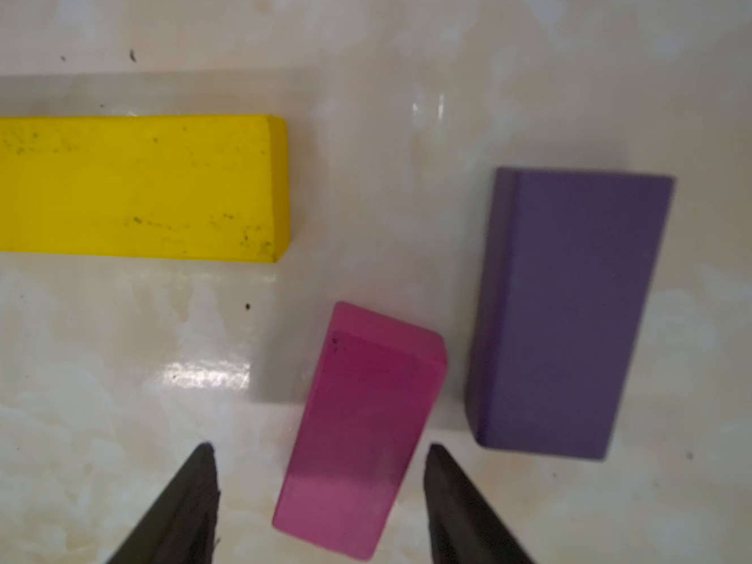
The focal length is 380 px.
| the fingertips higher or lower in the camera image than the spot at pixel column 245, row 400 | Lower |
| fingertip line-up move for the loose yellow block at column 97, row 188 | Left 5.6 cm and up 6.2 cm |
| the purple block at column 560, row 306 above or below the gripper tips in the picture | Above |
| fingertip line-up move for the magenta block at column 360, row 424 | Right 0.7 cm and up 1.3 cm |
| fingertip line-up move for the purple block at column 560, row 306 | Right 4.9 cm and up 4.3 cm |
